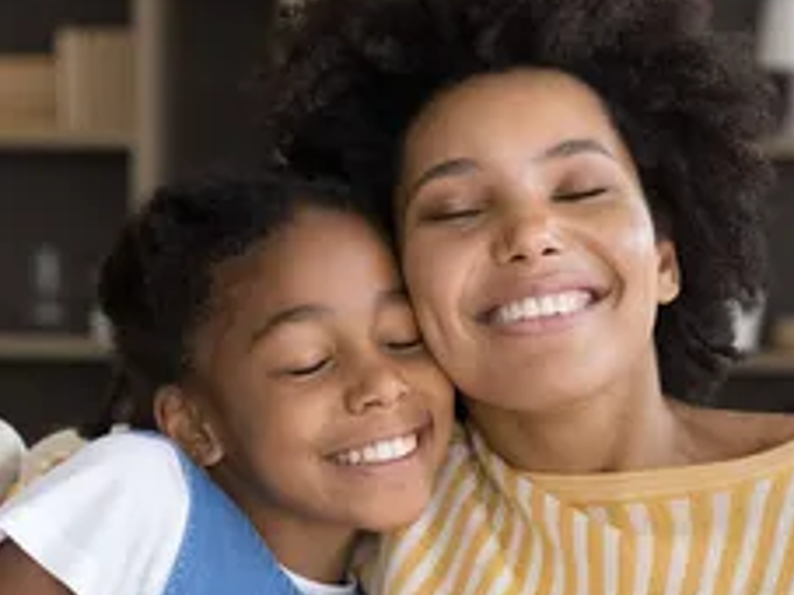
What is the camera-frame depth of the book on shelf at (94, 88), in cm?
513.7
